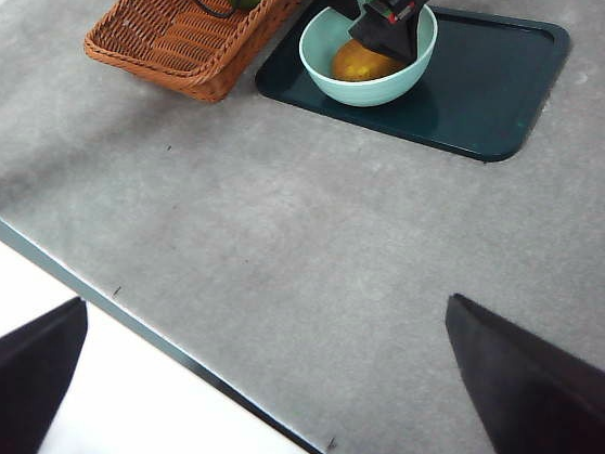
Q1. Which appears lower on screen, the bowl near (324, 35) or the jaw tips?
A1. In the image, the jaw tips appear lower than the bowl near (324, 35).

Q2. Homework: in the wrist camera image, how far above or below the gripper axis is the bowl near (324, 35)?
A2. That's 0.044m up, gripper frame.

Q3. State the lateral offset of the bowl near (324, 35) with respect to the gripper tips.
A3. About 0.055m right.

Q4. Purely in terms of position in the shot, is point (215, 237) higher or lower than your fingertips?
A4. Point (215, 237) is higher in the shot.

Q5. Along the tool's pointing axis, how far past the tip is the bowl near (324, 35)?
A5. Around 0.383m forward.

